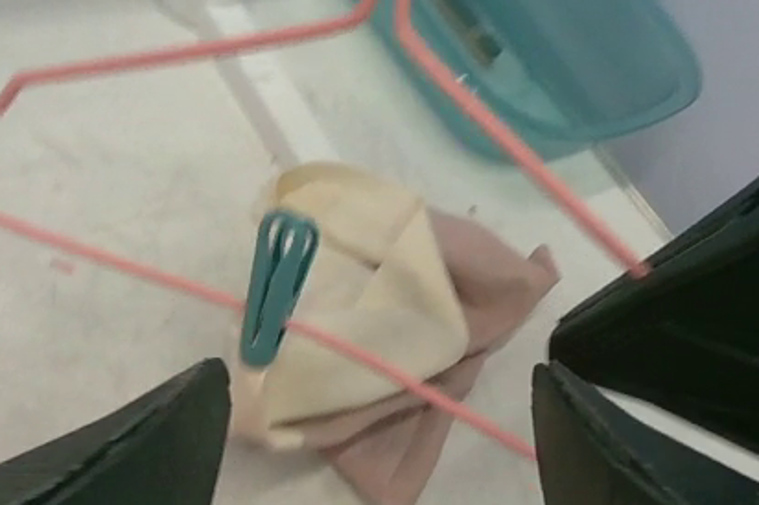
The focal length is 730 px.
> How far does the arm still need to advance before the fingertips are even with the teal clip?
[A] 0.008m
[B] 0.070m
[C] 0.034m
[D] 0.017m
[B] 0.070m
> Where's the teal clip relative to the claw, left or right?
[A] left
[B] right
[A] left
